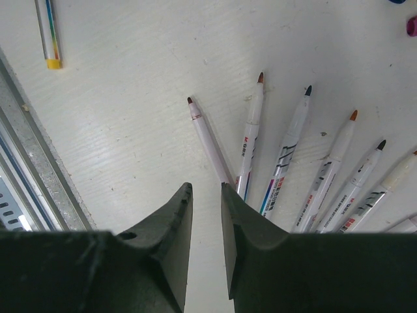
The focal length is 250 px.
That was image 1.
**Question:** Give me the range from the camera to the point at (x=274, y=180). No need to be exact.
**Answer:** 192mm

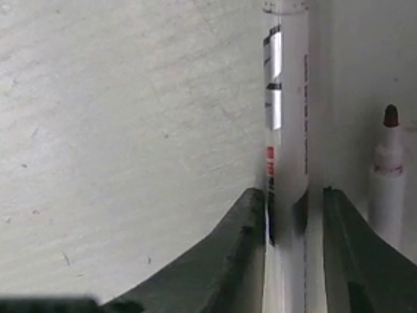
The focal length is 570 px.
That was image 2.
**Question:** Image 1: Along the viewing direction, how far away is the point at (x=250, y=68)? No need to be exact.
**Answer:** 180mm

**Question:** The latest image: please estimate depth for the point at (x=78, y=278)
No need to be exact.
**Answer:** 181mm

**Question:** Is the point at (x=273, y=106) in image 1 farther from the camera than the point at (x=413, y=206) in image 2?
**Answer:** Yes

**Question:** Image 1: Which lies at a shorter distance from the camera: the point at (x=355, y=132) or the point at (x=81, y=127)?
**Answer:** The point at (x=355, y=132)

